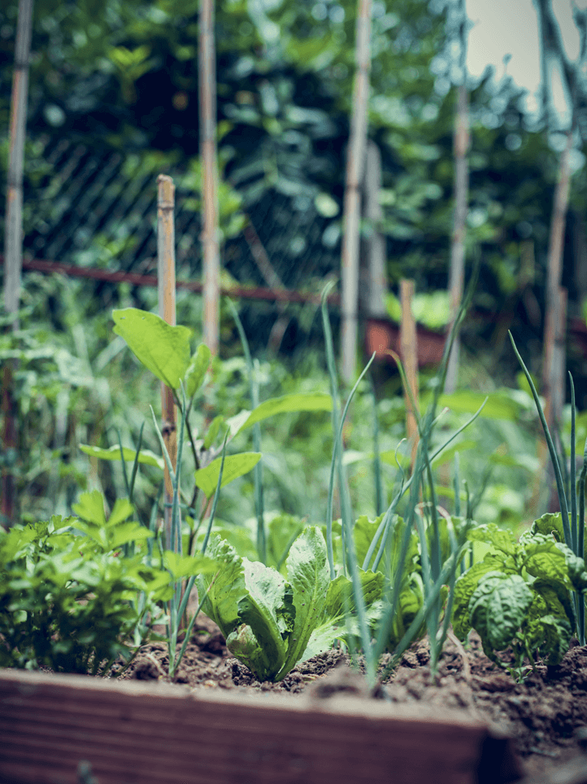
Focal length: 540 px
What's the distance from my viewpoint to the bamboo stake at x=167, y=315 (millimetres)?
It's 704 millimetres away.
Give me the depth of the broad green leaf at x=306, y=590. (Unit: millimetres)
Somewhere near 589 millimetres.
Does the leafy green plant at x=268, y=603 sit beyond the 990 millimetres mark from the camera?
no
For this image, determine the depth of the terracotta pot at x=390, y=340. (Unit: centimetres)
Roughly 199.6 centimetres from the viewpoint.
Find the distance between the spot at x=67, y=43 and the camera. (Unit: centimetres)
192.9 centimetres from the camera.
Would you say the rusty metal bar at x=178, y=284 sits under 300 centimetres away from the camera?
yes
